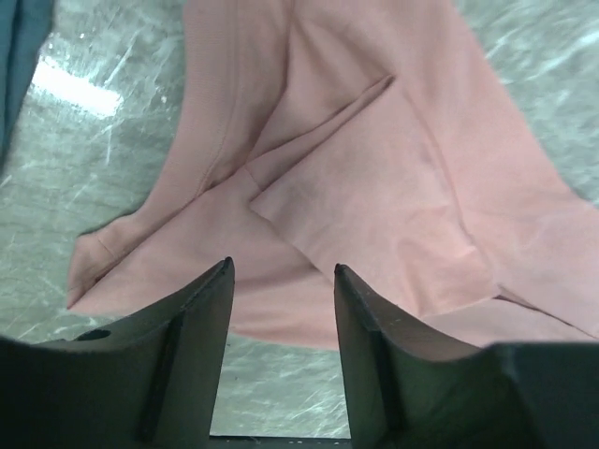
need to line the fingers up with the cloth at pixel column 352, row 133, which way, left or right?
right
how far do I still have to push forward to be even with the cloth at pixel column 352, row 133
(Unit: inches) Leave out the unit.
3.5
